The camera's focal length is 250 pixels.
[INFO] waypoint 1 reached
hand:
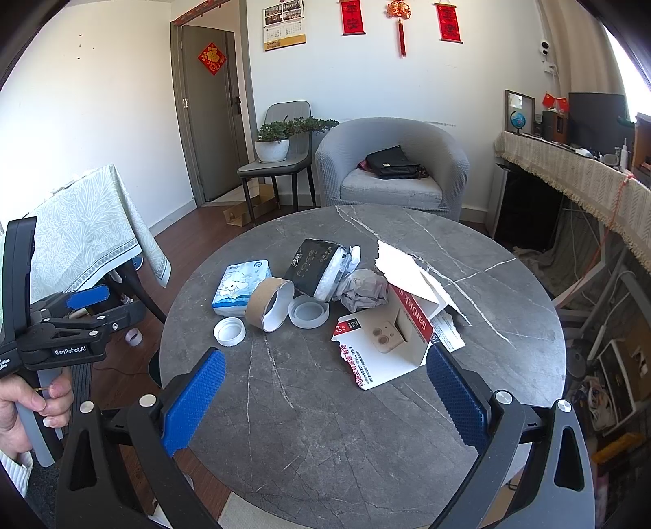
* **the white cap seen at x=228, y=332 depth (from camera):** 0.231 m
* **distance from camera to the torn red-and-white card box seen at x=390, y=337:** 0.210 m
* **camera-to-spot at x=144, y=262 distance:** 1.452 m
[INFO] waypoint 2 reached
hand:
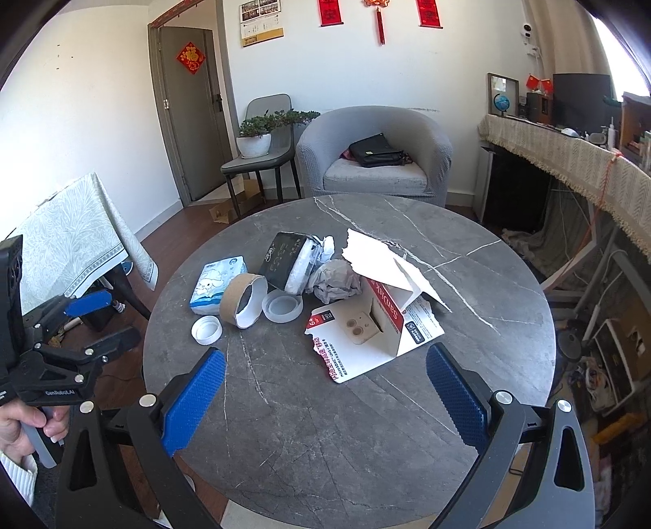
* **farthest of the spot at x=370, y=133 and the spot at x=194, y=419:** the spot at x=370, y=133
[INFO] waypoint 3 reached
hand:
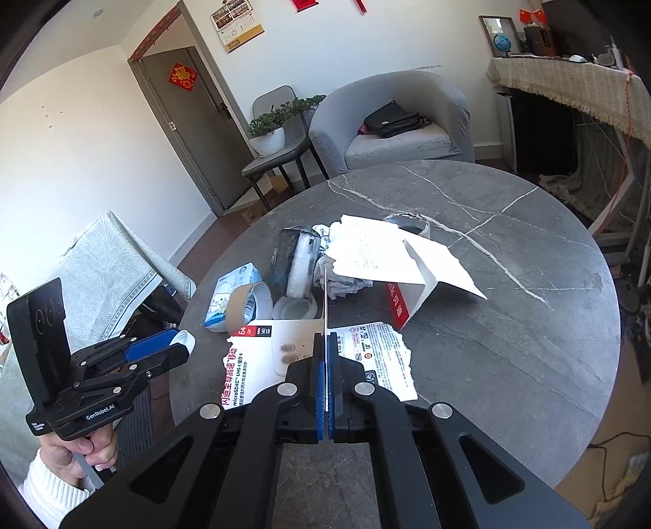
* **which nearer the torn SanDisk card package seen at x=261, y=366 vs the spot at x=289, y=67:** the torn SanDisk card package seen at x=261, y=366
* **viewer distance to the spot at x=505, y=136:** 1.026 m
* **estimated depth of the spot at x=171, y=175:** 1.869 m
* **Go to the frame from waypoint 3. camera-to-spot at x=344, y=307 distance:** 0.206 m
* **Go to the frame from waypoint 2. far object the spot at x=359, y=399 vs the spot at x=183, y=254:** the spot at x=183, y=254
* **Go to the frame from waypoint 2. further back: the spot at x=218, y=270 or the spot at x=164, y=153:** the spot at x=164, y=153
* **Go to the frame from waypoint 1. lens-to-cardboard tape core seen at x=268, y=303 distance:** 0.212 m
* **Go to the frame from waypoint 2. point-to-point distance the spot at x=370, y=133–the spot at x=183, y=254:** 1.396 m
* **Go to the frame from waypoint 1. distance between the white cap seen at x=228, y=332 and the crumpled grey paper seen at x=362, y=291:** 0.136 m
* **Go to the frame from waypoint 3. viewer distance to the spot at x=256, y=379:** 0.123 m
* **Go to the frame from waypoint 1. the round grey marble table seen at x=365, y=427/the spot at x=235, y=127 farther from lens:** the spot at x=235, y=127
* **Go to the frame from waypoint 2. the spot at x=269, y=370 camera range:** 0.190 m
